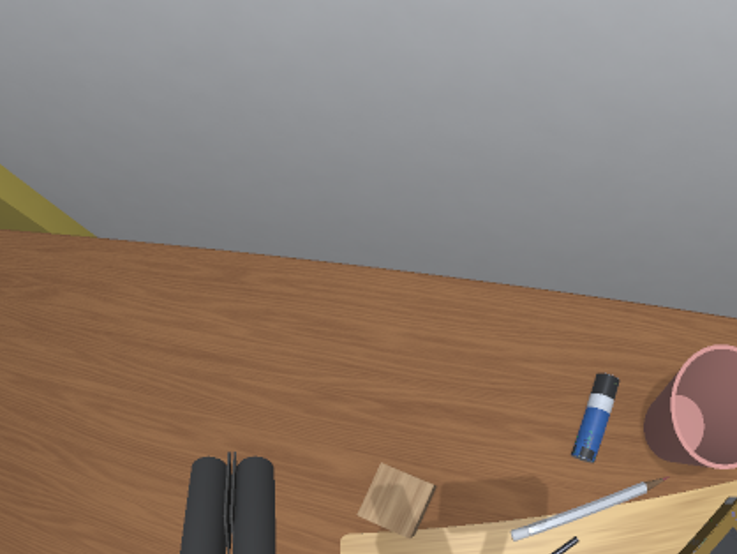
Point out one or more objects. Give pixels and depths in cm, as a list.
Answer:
- cube (397, 501): 41.2 cm
- pencil (584, 510): 41.7 cm
- cup (713, 411): 41.4 cm
- battery (595, 417): 43.3 cm

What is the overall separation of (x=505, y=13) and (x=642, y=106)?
0.217 m

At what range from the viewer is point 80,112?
0.889 metres

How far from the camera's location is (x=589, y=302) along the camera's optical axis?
488 millimetres

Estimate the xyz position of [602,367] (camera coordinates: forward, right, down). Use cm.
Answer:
(46.6, 20.0, 7.4)

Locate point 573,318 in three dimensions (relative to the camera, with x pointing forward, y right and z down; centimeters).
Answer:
(48.6, 17.9, 3.4)

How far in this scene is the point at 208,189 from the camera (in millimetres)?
1115

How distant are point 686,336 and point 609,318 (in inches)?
2.93

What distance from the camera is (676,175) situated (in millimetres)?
755

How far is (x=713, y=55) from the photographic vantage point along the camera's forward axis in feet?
1.746

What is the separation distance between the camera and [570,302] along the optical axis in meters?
0.491

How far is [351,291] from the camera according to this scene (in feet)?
1.738

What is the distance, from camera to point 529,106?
2.306ft
